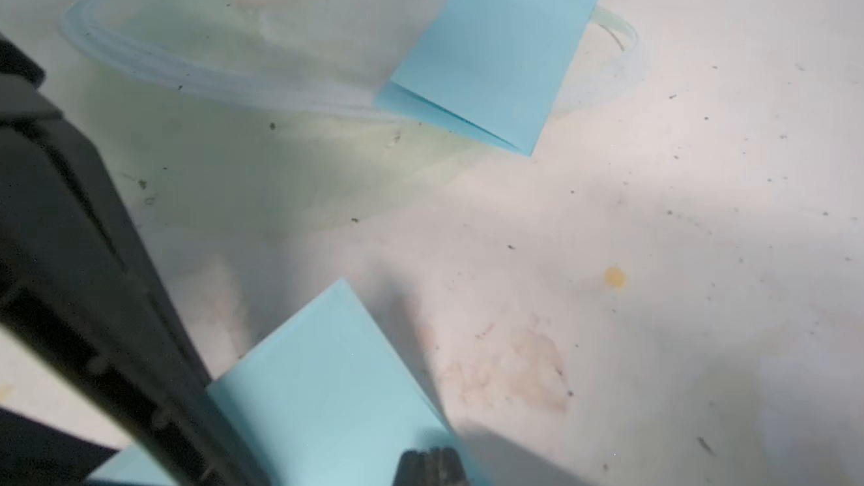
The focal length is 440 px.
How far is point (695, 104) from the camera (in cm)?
16.5
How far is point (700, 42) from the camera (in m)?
0.185
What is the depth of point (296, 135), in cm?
16.6
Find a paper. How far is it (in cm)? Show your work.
Location: (479, 77)
Opposite edges: (438, 17), (565, 72)
Span in the image = √((565 - 438)² + (72 - 17)²) = 138 px
True span ≈ 5.5 cm
Distance = focal length × true span / span in the image = 440 × 5.5 / 138 = 17.5 cm
